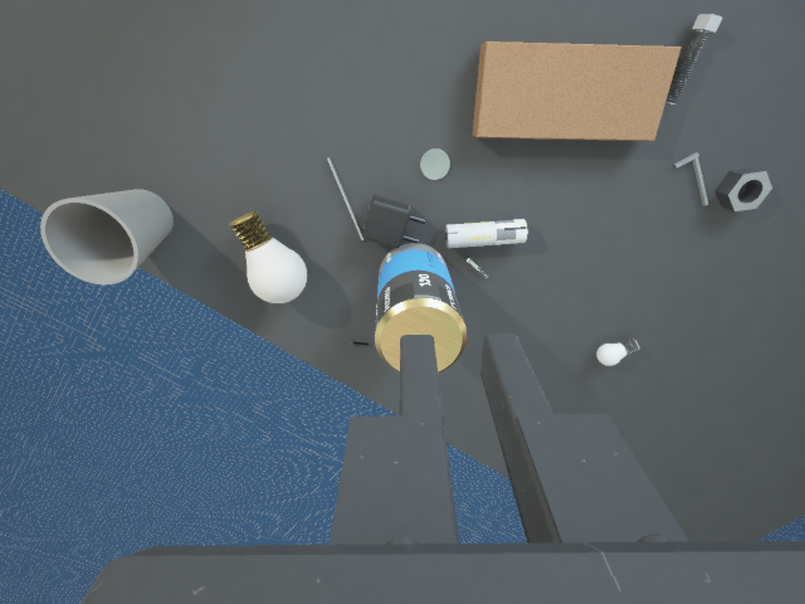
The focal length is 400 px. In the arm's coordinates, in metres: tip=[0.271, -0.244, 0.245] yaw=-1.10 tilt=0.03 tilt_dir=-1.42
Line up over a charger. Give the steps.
Charger: pixel (388, 222)
Spot straight below the gripper: (415, 187)
Gap right in the picture ≈ -0.024 m
Gap up in the picture ≈ -0.024 m
Picture right, in the arm's axes = (cos(yaw), sin(yaw)) = (cos(-1.10), sin(-1.10)) = (0.454, -0.891)
Picture up, in the arm's axes = (-sin(yaw), cos(yaw)) = (0.891, 0.454)
Move = gap right · picture right + gap up · picture up = -0.024 · (0.454, -0.891) + (-0.024) · (0.891, 0.454) = (-0.032, 0.010) m
New position = tip + move = (0.271, -0.244) + (-0.032, 0.010) = (0.239, -0.234) m
Length of the move = √((-0.032)² + 0.010²) = 0.034 m
Lined up before moving (within 0.02 m)? 0.034 ≥ 0.02, so no
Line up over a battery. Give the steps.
Battery: pixel (486, 233)
Spot straight below the gripper: (415, 187)
Gap right in the picture ≈ 0.062 m
Gap up in the picture ≈ -0.037 m
Picture right, in the arm's axes = (cos(yaw), sin(yaw)) = (cos(-1.10), sin(-1.10)) = (0.454, -0.891)
Picture up, in the arm's axes = (-sin(yaw), cos(yaw)) = (0.891, 0.454)
Move = gap right · picture right + gap up · picture up = 0.062 · (0.454, -0.891) + (-0.037) · (0.891, 0.454) = (-0.005, -0.072) m
New position = tip + move = (0.271, -0.244) + (-0.005, -0.072) = (0.266, -0.316) m
Length of the move = √((-0.005)² + (-0.072)²) = 0.072 m
Lined up before moving (within 0.02 m)? 0.072 ≥ 0.02, so no
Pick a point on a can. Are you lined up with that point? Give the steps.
Can: pixel (418, 305)
Spot straight below the gripper: (415, 187)
Gap right in the picture ≈ -0.004 m
Gap up in the picture ≈ -0.053 m
Picture right, in the arm's axes = (cos(yaw), sin(yaw)) = (cos(-1.10), sin(-1.10)) = (0.454, -0.891)
Picture up, in the arm's axes = (-sin(yaw), cos(yaw)) = (0.891, 0.454)
Move = gap right · picture right + gap up · picture up = -0.004 · (0.454, -0.891) + (-0.053) · (0.891, 0.454) = (-0.049, -0.020) m
New position = tip + move = (0.271, -0.244) + (-0.049, -0.020) = (0.222, -0.264) m
Length of the move = √((-0.049)² + (-0.020)²) = 0.053 m
Lined up (within 0.02 m)? 0.053 ≥ 0.02, so no
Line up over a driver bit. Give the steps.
Driver bit: pixel (345, 196)
Spot straight below the gripper: (415, 187)
Gap right in the picture ≈ -0.061 m
Gap up in the picture ≈ -0.006 m
Picture right, in the arm's axes = (cos(yaw), sin(yaw)) = (cos(-1.10), sin(-1.10)) = (0.454, -0.891)
Picture up, in the arm's axes = (-sin(yaw), cos(yaw)) = (0.891, 0.454)
Move = gap right · picture right + gap up · picture up = -0.061 · (0.454, -0.891) + (-0.006) · (0.891, 0.454) = (-0.033, 0.052) m
New position = tip + move = (0.271, -0.244) + (-0.033, 0.052) = (0.238, -0.192) m
Length of the move = √((-0.033)² + 0.052²) = 0.062 m
Lined up before moving (within 0.02 m)? 0.062 ≥ 0.02, so no
